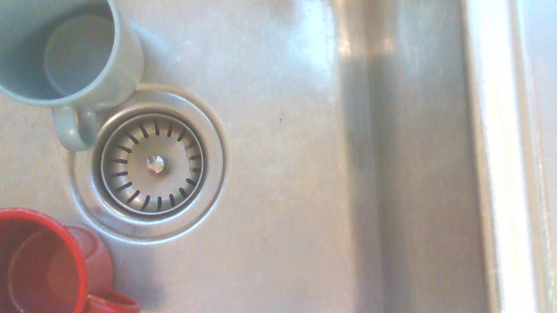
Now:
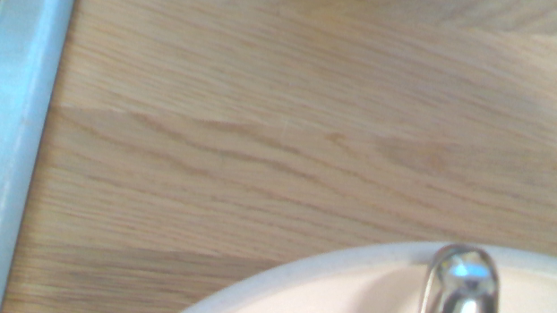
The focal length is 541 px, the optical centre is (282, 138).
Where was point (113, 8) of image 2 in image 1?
out of view
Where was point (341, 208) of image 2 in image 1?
out of view
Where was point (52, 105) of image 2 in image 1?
out of view
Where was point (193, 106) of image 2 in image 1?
out of view
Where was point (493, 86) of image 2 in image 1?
out of view
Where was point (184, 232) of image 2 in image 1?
out of view
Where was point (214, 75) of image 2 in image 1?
out of view
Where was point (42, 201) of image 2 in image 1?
out of view
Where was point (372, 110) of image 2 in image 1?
out of view
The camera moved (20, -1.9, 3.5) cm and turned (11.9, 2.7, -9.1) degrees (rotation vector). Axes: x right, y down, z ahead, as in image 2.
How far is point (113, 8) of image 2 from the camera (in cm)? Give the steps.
Same point in image 1: out of view, so can't triangulate
Depth by eye ≈ 21.5 cm
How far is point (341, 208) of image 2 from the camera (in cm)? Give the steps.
Same point in image 1: out of view, so can't triangulate
Depth by eye ≈ 19.8 cm
